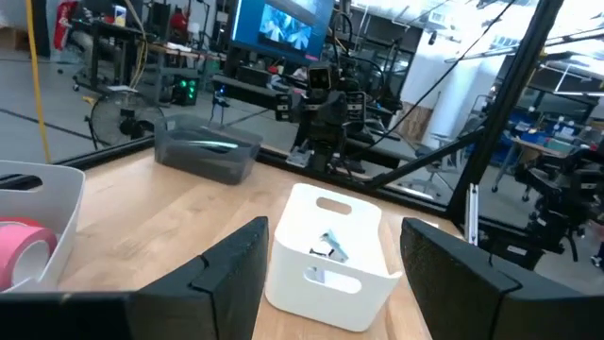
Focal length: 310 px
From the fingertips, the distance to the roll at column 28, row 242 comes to 27 centimeters.
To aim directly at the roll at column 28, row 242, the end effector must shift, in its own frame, down.
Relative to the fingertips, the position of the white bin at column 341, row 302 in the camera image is lower.
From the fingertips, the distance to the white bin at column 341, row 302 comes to 24 centimeters.
